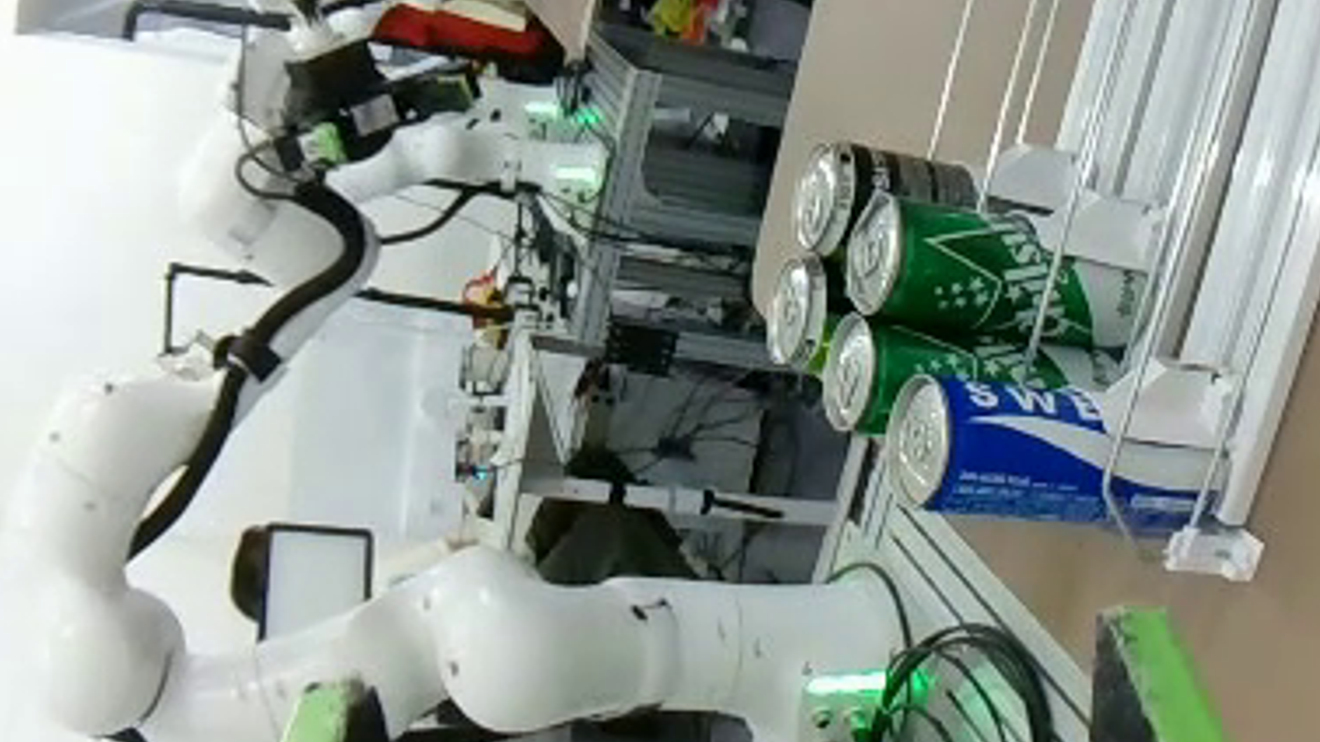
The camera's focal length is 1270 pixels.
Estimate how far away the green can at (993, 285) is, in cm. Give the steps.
True size ≈ 5.1 cm
Edges: (984, 336), (1005, 219)
Apparent size = √((1005 - 984)² + (336 - 219)²) = 119 px
Depth = focal length · true size / apparent size = 1270 · 5.1 / 119 = 54.4 cm
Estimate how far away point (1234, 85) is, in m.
0.537
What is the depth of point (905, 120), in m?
0.883
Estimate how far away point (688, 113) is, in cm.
293.8
